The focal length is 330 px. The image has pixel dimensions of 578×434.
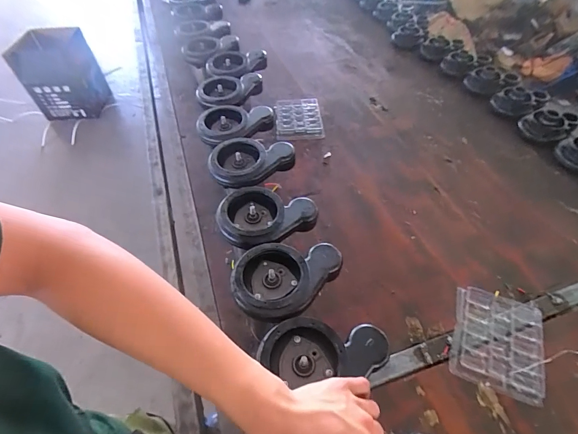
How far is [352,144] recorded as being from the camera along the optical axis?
0.933 meters

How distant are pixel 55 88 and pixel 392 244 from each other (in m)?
2.355

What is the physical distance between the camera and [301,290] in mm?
461

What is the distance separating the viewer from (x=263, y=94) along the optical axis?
113.0 centimetres

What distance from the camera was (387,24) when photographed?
1.515m

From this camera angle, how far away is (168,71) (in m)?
1.143

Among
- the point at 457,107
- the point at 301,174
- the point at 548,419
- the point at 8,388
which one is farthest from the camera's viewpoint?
the point at 457,107

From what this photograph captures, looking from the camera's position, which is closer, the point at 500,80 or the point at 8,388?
the point at 8,388

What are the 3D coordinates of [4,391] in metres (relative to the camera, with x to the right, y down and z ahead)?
(-0.222, 0.136, 0.258)

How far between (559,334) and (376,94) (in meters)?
0.839

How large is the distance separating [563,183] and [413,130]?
405 mm

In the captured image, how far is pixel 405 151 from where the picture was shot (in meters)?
0.929

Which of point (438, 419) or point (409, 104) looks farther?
point (409, 104)

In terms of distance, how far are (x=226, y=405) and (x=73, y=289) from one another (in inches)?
6.41

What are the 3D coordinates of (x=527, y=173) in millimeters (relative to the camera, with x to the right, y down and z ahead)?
(646, -117, 894)

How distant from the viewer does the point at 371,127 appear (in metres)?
1.000

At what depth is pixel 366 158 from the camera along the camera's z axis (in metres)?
0.904

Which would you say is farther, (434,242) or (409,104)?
(409,104)

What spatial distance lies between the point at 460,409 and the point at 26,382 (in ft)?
1.950

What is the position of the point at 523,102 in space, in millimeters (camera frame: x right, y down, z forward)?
(739, -361, 1041)

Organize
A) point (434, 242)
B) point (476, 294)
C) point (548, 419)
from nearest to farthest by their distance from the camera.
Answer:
point (548, 419) → point (476, 294) → point (434, 242)

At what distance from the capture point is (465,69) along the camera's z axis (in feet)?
3.868

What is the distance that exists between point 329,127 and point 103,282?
824 millimetres
